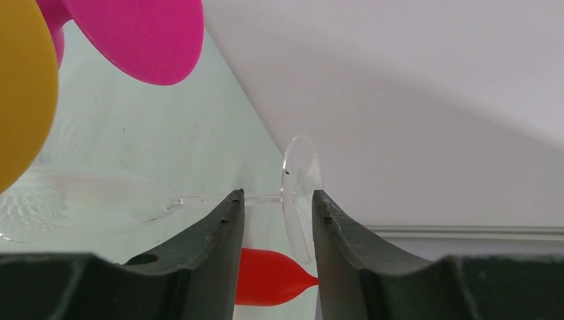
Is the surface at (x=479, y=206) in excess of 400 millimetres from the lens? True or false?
true
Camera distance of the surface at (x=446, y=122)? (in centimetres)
53.7 centimetres
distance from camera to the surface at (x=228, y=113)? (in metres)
0.493 metres
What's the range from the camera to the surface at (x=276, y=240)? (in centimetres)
63.1 centimetres
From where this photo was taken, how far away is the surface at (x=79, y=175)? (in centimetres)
26.6 centimetres
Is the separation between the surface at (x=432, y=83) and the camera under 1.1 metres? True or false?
true
